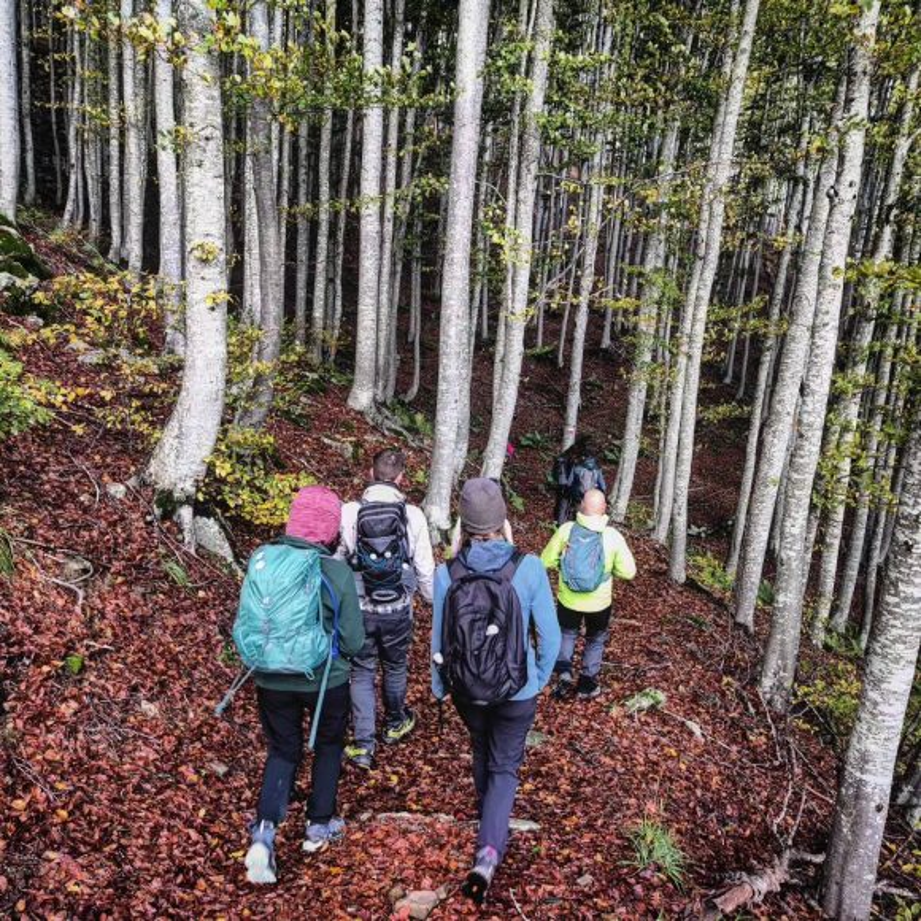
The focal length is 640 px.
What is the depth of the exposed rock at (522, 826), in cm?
443.8
